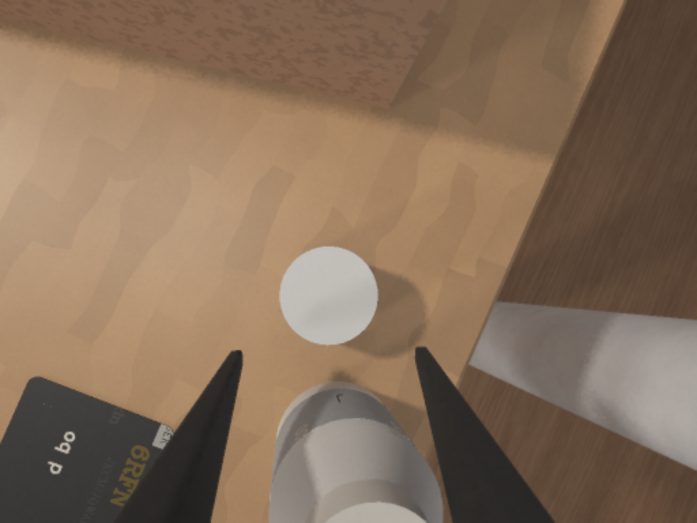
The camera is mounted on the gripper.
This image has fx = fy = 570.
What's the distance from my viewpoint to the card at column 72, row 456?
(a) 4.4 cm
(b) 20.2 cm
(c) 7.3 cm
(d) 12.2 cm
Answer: (b) 20.2 cm
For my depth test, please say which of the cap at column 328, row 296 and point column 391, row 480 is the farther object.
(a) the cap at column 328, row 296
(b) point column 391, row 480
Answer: (a) the cap at column 328, row 296
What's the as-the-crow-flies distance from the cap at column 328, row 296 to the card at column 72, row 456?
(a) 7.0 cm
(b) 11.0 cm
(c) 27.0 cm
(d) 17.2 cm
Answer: (b) 11.0 cm
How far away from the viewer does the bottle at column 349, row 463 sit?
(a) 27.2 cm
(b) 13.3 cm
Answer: (b) 13.3 cm
